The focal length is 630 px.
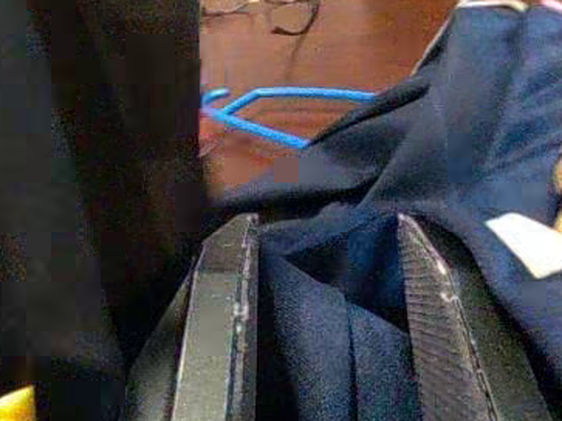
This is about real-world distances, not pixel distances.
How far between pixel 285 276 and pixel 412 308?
2.2 centimetres

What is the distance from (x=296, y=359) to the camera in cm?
9.9

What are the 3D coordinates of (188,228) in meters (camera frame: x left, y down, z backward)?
(0.015, 0.003, -0.101)

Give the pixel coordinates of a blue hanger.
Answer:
(274, 104)

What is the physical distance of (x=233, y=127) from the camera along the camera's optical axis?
408 mm

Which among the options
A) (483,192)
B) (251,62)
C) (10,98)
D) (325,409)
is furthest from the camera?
(251,62)

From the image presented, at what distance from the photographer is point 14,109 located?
0.224ft

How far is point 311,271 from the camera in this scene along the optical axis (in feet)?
0.404

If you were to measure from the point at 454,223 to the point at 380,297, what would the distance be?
0.121ft

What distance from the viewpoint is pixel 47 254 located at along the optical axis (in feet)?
0.240

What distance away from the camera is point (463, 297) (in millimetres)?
81

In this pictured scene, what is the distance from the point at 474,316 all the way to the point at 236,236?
0.115ft

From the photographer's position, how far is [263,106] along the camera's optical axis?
0.425 metres

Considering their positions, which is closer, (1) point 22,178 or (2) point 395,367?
(1) point 22,178

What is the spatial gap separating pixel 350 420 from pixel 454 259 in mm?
30

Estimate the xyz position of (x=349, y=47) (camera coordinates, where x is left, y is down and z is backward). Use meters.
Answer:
(-0.053, -0.127, -0.482)

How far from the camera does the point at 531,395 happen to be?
70 millimetres
